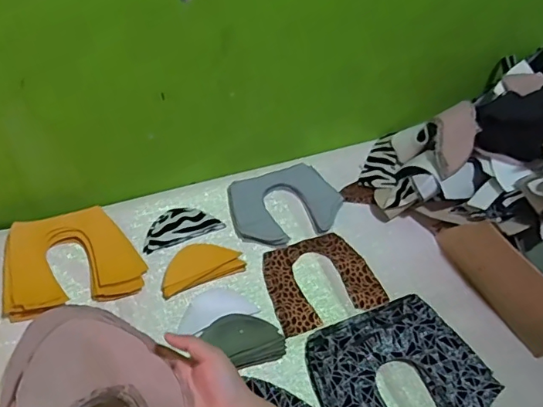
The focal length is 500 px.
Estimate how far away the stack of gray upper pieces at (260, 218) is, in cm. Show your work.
Edges: (233, 227), (342, 196)
True size ≈ 16.2 cm
Apparent size = √((342 - 233)² + (227 - 196)²) = 113 px
Distance from the camera = focal length · true size / apparent size = 500 · 16.2 / 113 = 71.7 cm
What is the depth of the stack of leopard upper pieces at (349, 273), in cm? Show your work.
Edges: (270, 299), (367, 264)
True size ≈ 13.8 cm
Apparent size = √((367 - 270)² + (299 - 264)²) = 103 px
Distance from the camera = focal length · true size / apparent size = 500 · 13.8 / 103 = 67.0 cm
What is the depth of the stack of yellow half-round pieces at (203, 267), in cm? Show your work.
Edges: (161, 285), (241, 255)
True size ≈ 11.3 cm
Apparent size = √((241 - 161)² + (285 - 255)²) = 85 px
Distance from the camera = focal length · true size / apparent size = 500 · 11.3 / 85 = 66.5 cm
